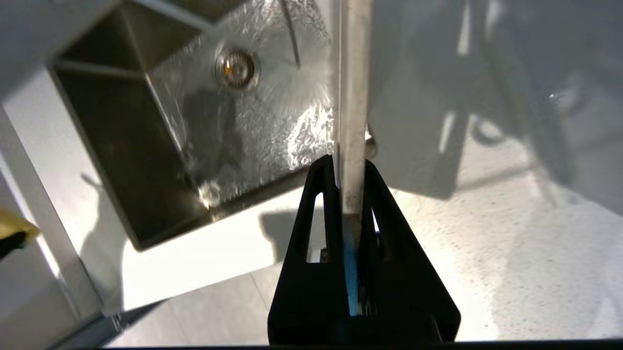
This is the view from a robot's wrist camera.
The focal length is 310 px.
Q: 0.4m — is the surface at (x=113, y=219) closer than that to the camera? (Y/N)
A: N.
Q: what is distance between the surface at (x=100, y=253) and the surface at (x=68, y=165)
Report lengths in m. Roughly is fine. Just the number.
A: 0.19
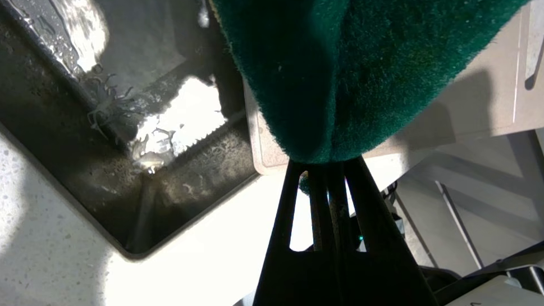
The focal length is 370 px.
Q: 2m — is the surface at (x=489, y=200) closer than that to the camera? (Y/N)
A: Y.
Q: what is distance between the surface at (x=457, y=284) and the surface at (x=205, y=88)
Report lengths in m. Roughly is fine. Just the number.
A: 0.43
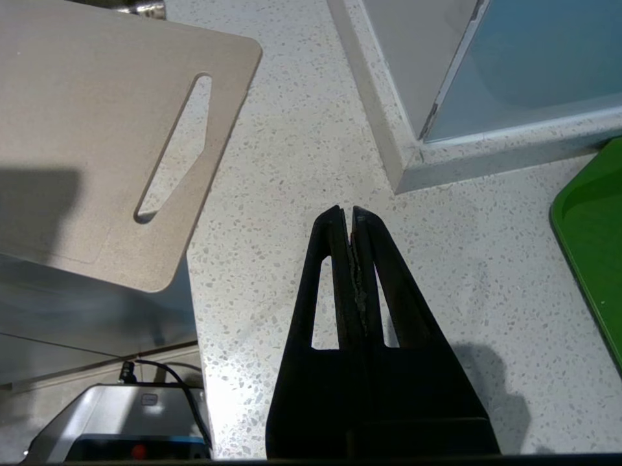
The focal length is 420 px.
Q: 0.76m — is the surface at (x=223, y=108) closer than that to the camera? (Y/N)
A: Y.
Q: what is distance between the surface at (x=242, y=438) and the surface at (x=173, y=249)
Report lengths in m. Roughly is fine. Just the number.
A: 0.14
